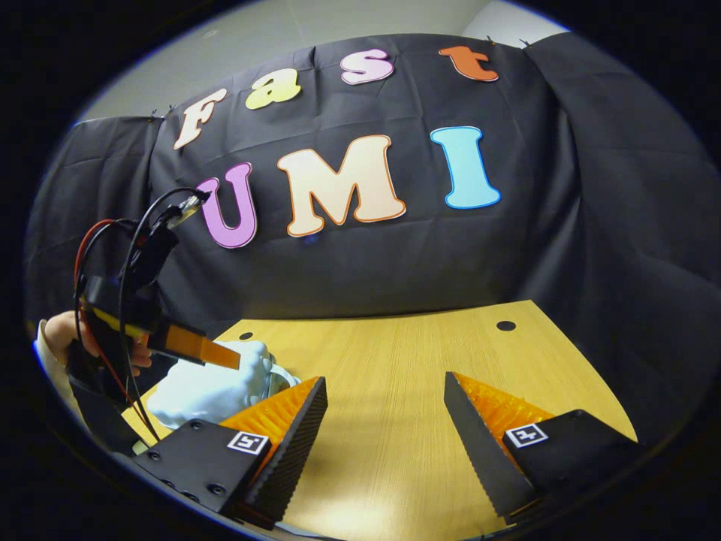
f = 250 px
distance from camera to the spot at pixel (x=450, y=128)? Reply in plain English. About 0.58 meters from the camera.
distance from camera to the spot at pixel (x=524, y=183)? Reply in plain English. About 0.57 meters from the camera.
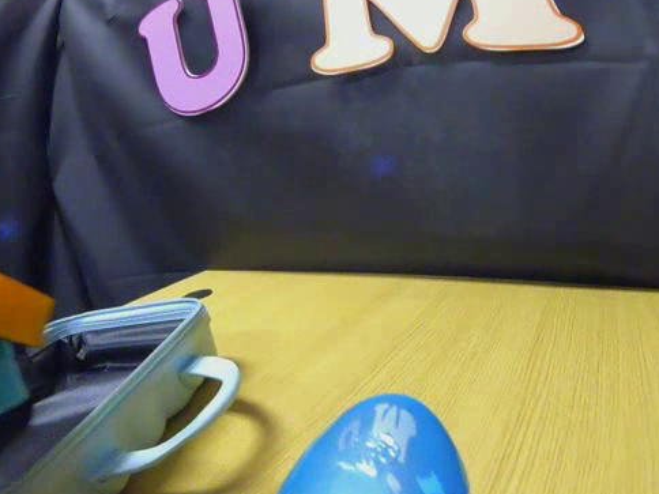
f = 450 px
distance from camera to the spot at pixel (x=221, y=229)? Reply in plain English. About 0.81 meters from the camera.
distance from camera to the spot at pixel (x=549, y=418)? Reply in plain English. About 0.26 meters from the camera.
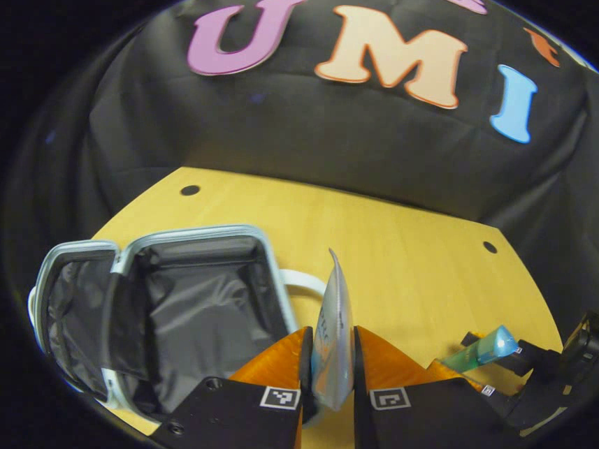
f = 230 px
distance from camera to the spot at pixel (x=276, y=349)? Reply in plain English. About 0.10 meters from the camera.
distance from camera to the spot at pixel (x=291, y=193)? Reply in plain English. About 0.58 meters from the camera.
